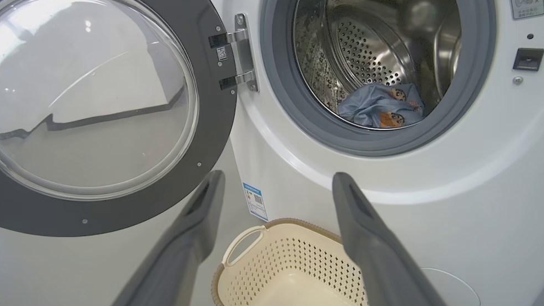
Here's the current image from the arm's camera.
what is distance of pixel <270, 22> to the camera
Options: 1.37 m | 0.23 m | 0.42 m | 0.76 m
0.42 m
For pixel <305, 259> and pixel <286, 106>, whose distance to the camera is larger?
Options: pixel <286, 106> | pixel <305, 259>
pixel <305, 259>
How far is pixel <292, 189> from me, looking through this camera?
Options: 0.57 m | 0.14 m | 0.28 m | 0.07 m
0.57 m
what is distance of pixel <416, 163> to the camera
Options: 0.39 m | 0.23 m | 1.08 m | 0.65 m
0.39 m
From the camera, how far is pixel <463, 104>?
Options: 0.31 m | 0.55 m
0.31 m
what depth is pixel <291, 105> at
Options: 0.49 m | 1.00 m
0.49 m
